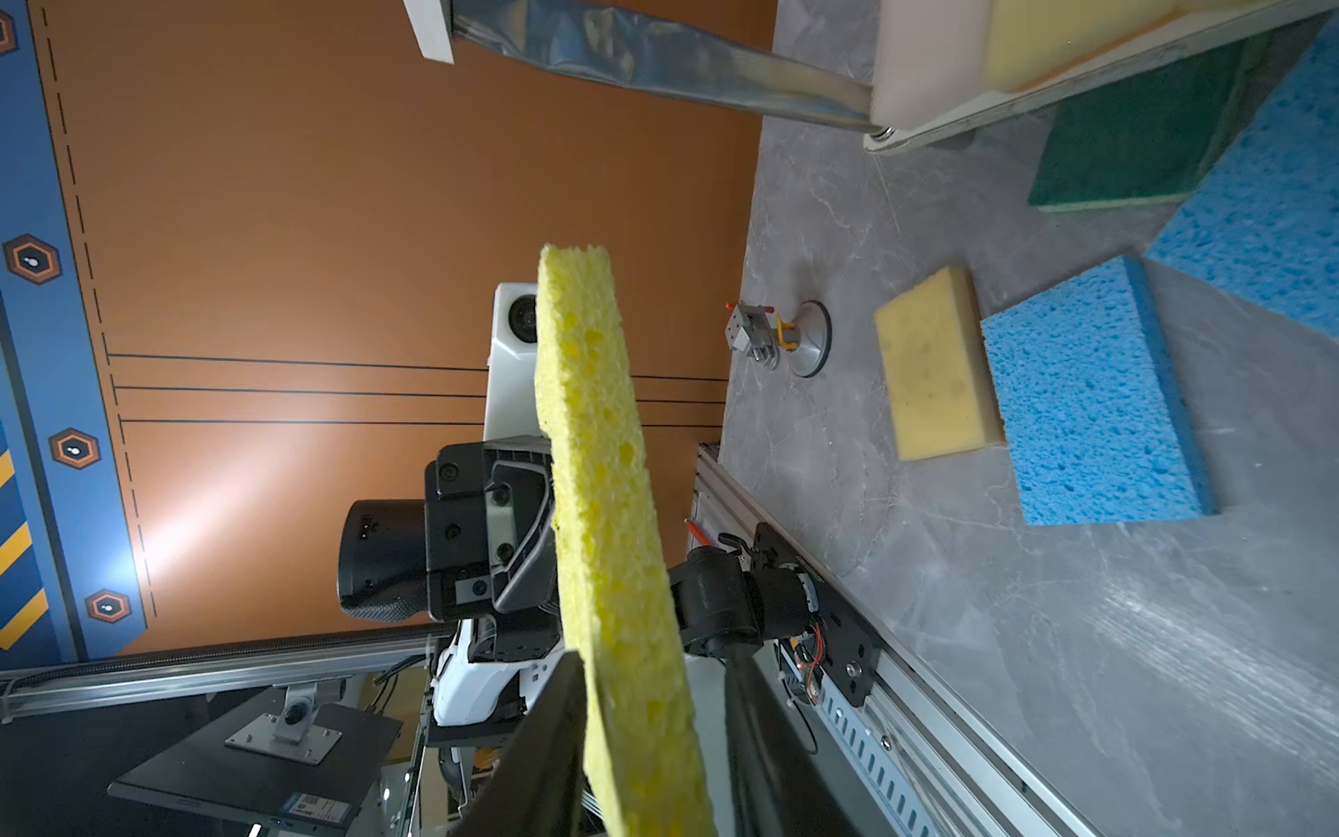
<question>What width must the gripper clear to close on the pale yellow sponge seen at (x=941, y=393)? Report lengths in cm. Use a full sentence.</question>
<answer>The span of the pale yellow sponge seen at (x=941, y=393) from edge to edge is 6.7 centimetres.</answer>
<question>How long is it, the pale yellow sponge seen at (x=941, y=393)? Report lengths in cm. Use a full sentence.</question>
<answer>At full length, the pale yellow sponge seen at (x=941, y=393) measures close to 11.3 centimetres.</answer>
<question>From this vantage point, how far off is the pale yellow sponge seen at (x=941, y=393)? Report lengths in cm. Use a full sentence.</question>
<answer>In camera coordinates, the pale yellow sponge seen at (x=941, y=393) has a depth of 31.8 centimetres.</answer>
